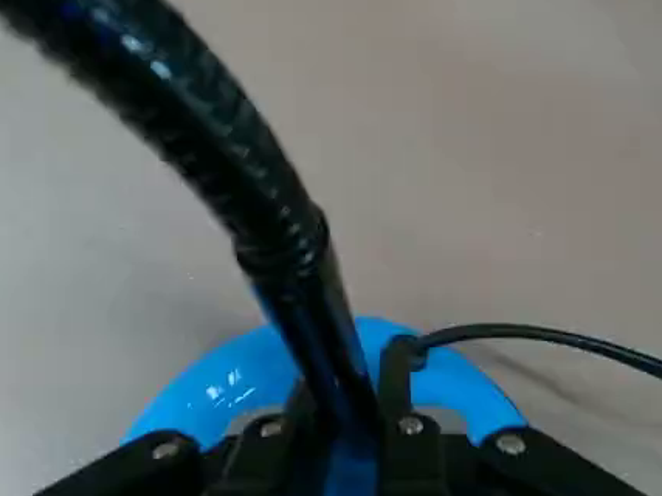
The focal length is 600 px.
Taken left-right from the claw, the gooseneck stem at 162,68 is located 1.1 centimetres to the left.
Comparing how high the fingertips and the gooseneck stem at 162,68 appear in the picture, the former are lower.
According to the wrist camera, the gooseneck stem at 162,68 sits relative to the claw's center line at 7.4 centimetres up.
